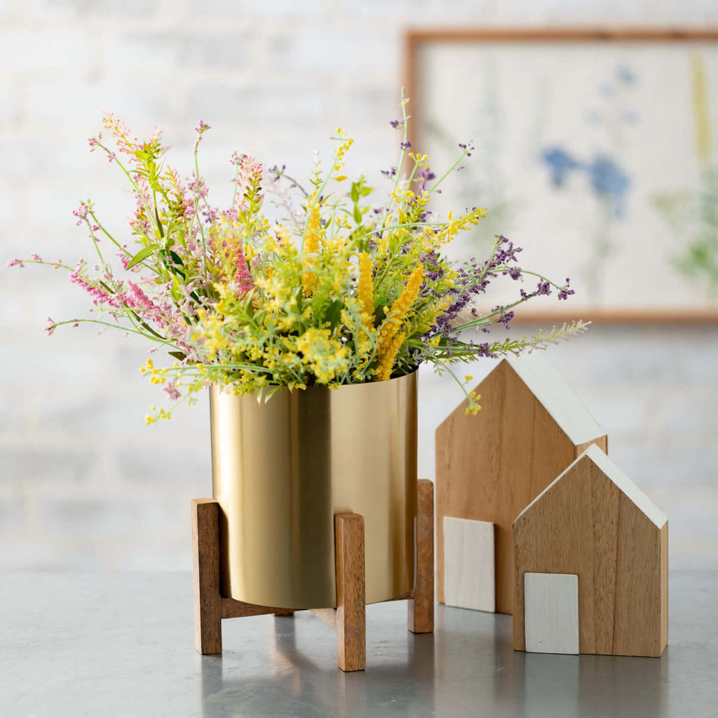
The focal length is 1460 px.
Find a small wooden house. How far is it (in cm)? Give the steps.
Position in the image: (500, 475)
Opposite edges: (451, 604), (545, 360)
Apparent size = √((545 − 451)² + (604 − 360)²) = 261 px
Physical size ≈ 19.9 cm
Distance = focal length × physical size ÷ apparent size = 1460 × 19.9 ÷ 261 = 111.3 cm
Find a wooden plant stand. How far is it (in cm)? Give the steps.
Position in the image: (345, 582)
Opposite edges: (196, 585), (432, 578)
Apparent size = √((432 − 196)² + (585 − 578)²) = 236 px
Physical size ≈ 16.7 cm
Distance = focal length × physical size ÷ apparent size = 1460 × 16.7 ÷ 236 = 103.3 cm
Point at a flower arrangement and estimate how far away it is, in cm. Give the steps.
Position in the image: (293, 275)
Opposite edges: (8, 263), (564, 297)
Apparent size = √((564 − 8)² + (297 − 263)²) = 557 px
Physical size ≈ 37.7 cm
Distance = focal length × physical size ÷ apparent size = 1460 × 37.7 ÷ 557 = 98.8 cm
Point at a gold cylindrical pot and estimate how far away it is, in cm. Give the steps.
Position in the image: (313, 486)
Opposite edges: (252, 602), (373, 383)
Apparent size = √((373 − 252)² + (602 − 383)²) = 250 px
Physical size ≈ 17.1 cm
Distance = focal length × physical size ÷ apparent size = 1460 × 17.1 ÷ 250 = 99.9 cm
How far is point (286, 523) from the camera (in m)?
0.990
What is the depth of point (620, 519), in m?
1.006
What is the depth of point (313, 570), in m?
0.992
